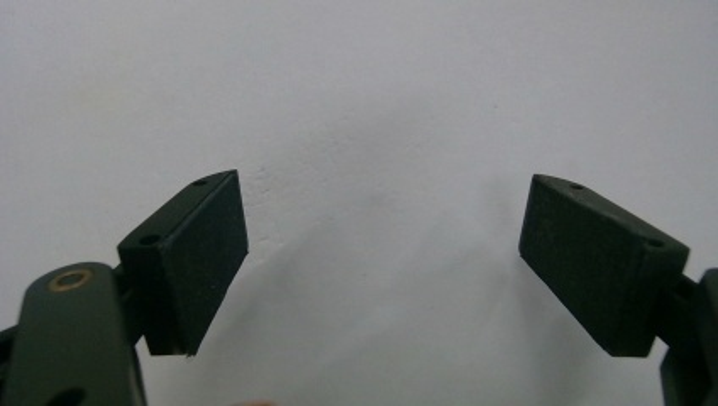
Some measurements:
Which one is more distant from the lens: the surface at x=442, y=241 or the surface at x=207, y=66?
The surface at x=207, y=66
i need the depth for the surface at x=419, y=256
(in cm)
Roughly 11.5 cm
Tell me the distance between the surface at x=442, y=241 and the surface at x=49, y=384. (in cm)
Roughly 9.8 cm
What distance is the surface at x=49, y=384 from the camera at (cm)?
Roughly 4.2 cm
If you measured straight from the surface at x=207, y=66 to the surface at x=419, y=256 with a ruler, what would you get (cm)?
Roughly 12.7 cm
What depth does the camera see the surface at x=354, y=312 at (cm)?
Roughly 10.9 cm
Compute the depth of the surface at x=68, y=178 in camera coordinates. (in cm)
Roughly 14.2 cm
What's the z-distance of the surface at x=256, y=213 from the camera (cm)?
Roughly 12.7 cm
